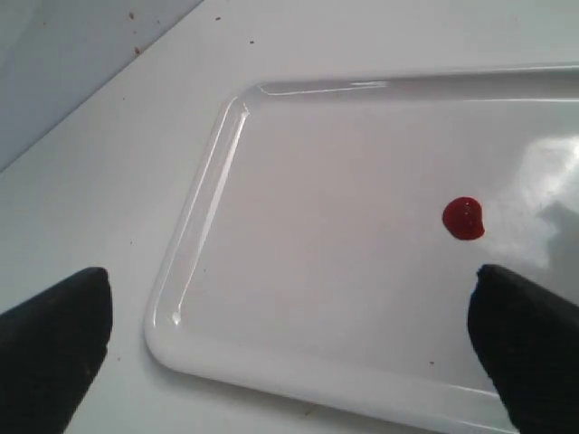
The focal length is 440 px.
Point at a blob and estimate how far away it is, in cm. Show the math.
Position in the image: (463, 220)
Edges: (459, 197), (465, 240)
Apparent span = sqrt((465 - 459)**2 + (240 - 197)**2) = 43 px
True span ~ 2.3 cm
Depth = focal length * true span / apparent span = 440 * 2.3 / 43 = 23.5 cm
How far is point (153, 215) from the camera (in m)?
0.290
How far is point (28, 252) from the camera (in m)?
0.304
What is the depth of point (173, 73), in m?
0.360
